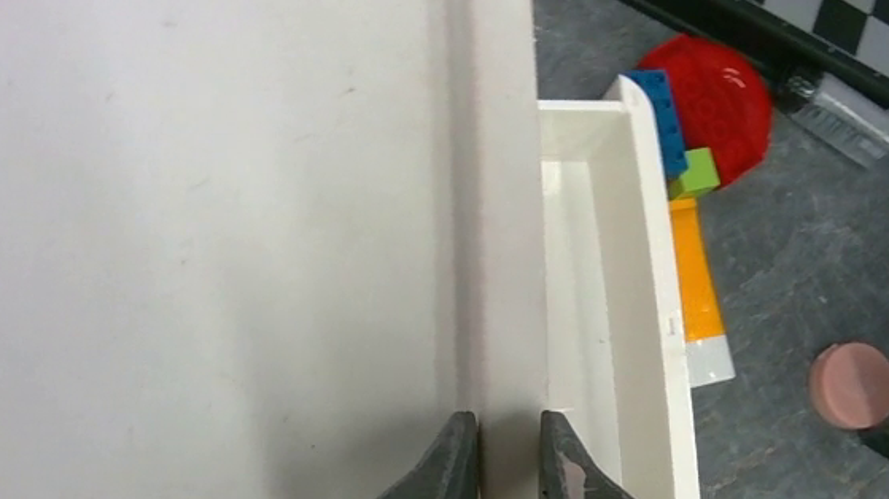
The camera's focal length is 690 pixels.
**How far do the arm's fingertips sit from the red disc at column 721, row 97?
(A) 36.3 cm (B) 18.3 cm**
A

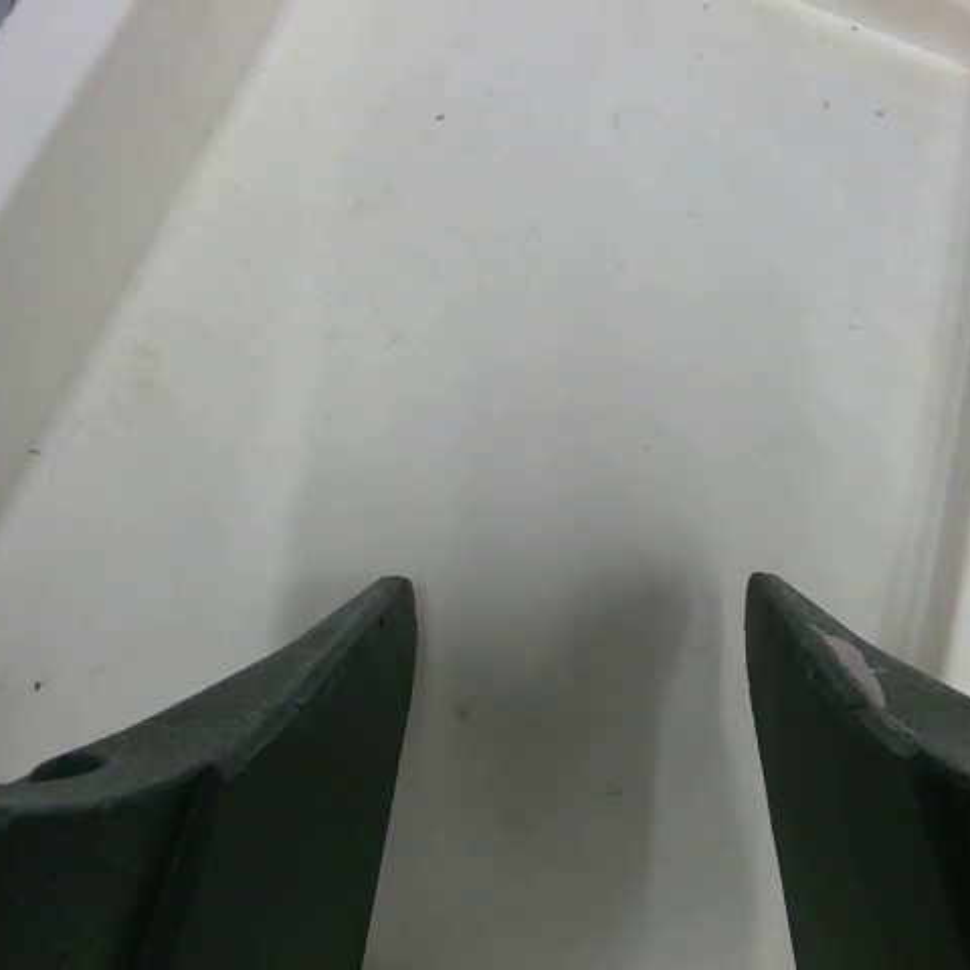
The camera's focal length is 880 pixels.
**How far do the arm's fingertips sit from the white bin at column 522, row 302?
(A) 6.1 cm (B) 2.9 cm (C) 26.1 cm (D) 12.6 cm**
A

